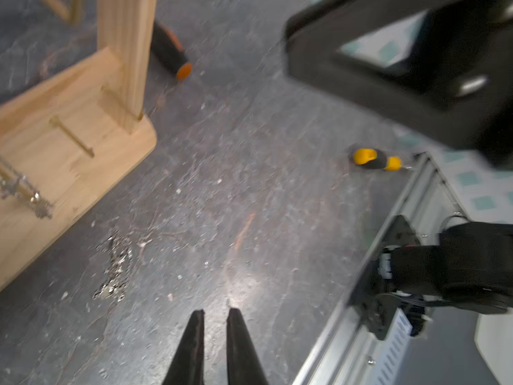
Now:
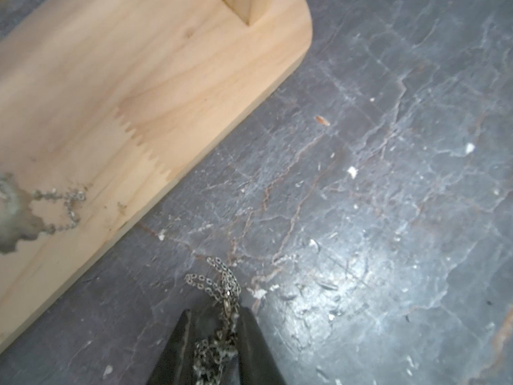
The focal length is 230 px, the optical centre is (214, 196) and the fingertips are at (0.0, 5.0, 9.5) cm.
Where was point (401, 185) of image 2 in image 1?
[197, 195]
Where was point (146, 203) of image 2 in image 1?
[86, 207]
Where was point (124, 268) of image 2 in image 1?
[73, 242]
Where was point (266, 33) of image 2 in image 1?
[138, 138]
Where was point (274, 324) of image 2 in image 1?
[150, 257]
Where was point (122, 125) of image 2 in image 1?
[73, 173]
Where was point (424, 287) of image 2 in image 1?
[208, 233]
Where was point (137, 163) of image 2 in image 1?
[82, 189]
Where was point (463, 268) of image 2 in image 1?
[221, 224]
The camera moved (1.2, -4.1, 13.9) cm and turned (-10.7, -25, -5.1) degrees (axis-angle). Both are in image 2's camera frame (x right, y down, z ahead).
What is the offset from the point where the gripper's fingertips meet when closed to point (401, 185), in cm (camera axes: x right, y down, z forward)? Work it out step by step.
Match in image 1: (197, 195)
Lens distortion: small
Corrected for the turn = (197, 195) rotated by (10.7, 25, 5.1) degrees = (304, 152)
Parallax in x = 304 - 401 = -97 px
Pixels from centre = 304 - 214 = 90 px
Depth = (focal length * move right - pixels from centre * move ahead) / parallax = (230 * 1.2 - 90 * 13.9) / (-97) = (276 - 1251) / (-97) = -975 / (-97) = 10.1 cm
Right of the camera = (x - centre x) * depth / focal length = (401 - 214) * 10.1 / 230 = 8.2 cm
Down from the camera = (y - centre y) * depth / focal length = (185 - 196) * 10.1 / 230 = -0.5 cm
Offset = (right, down, depth) - fingertips = (8.2, -0.5, 10.1) - (0.0, 5.0, 9.5) = (8.2, -5.5, 0.6) cm
If I closed now, would that point be between the fingertips? no
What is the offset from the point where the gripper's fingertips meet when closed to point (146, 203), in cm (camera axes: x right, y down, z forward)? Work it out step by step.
Match in image 1: (86, 207)
Lens distortion: small
Corrected for the turn = (86, 207) rotated by (10.7, 25, 5.1) degrees = (198, 159)
Parallax in x = 198 - 146 = 52 px
Pixels from centre = 198 - 214 = -16 px
Depth = (focal length * move right - pixels from centre * move ahead) / parallax = (230 * 1.2 - (-16) * 13.9) / 52 = (276 - (-222.4)) / 52 = 498.4 / 52 = 9.6 cm
Right of the camera = (x - centre x) * depth / focal length = (146 - 214) * 9.6 / 230 = -2.8 cm
Down from the camera = (y - centre y) * depth / focal length = (203 - 196) * 9.6 / 230 = 0.3 cm
Offset = (right, down, depth) - fingertips = (-2.8, 0.3, 9.6) - (0.0, 5.0, 9.5) = (-2.8, -4.7, 0.1) cm
If I closed now, would that point be between the fingertips? no
